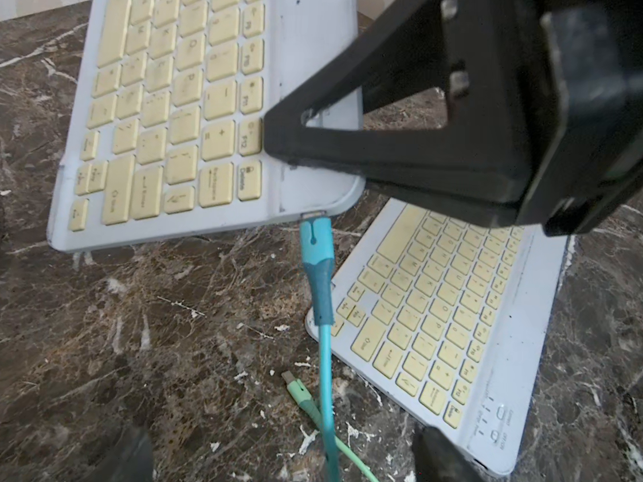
Prompt: gripper pushed 6 centimeters where it points... still short of the keyboard at (222, 12)?
Response: yes

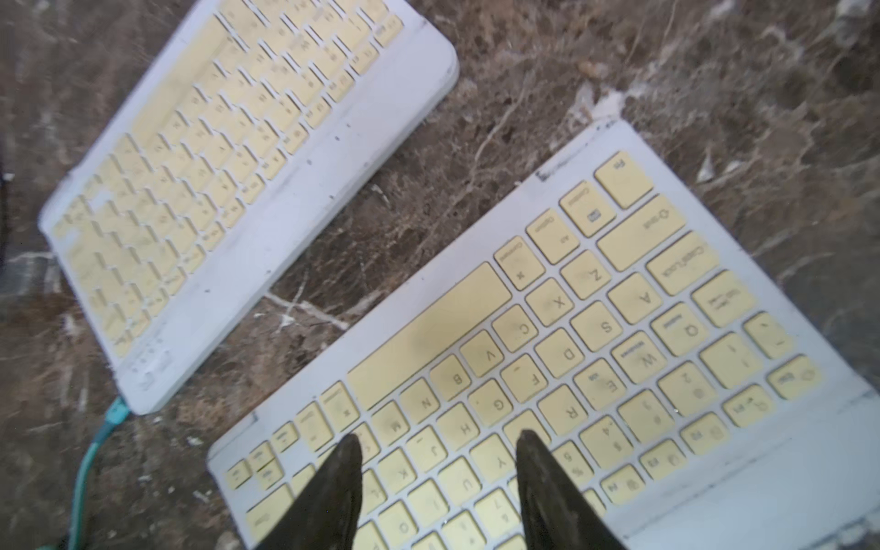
Prompt: gripper pushed 5 centimeters where it points... still short of the keyboard at (594, 323)?
Response: no

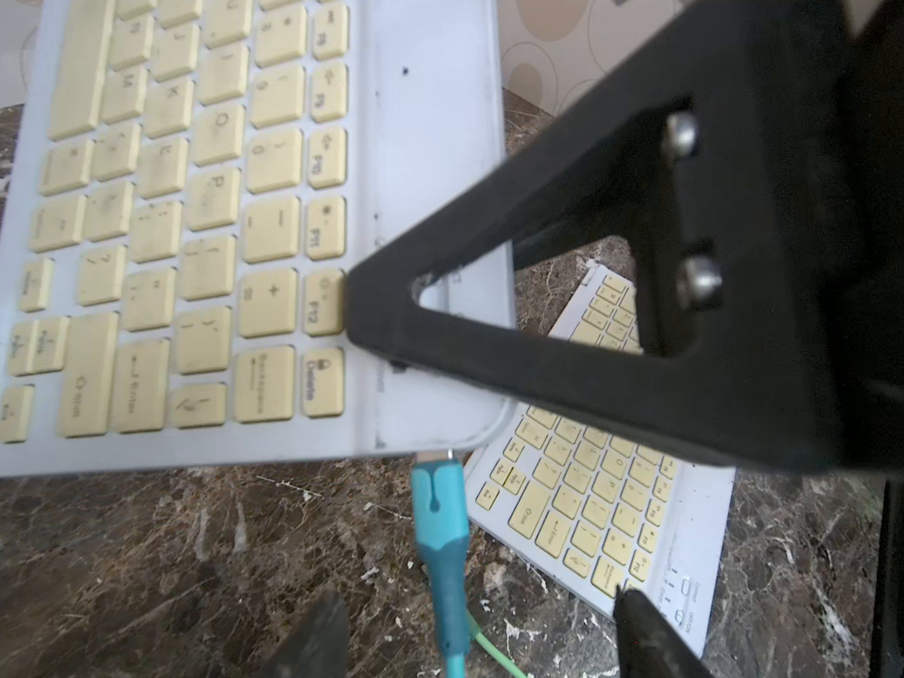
Prompt: gripper pushed 9.6 centimeters where it points... still short of the keyboard at (606, 513)?
Response: yes

